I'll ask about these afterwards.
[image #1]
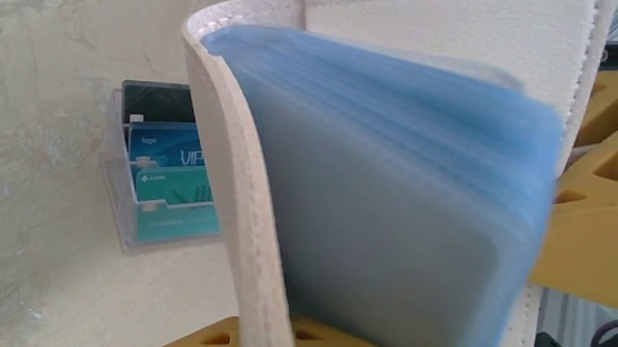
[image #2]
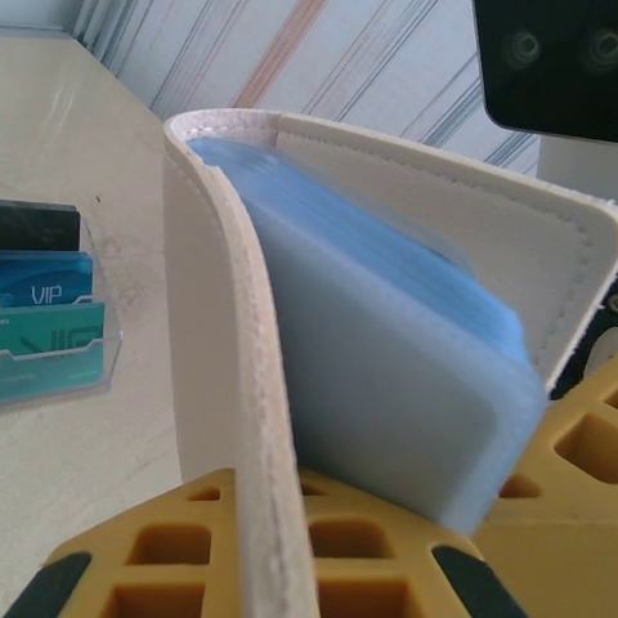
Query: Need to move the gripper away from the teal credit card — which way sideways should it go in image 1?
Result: right
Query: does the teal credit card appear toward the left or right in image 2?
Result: left
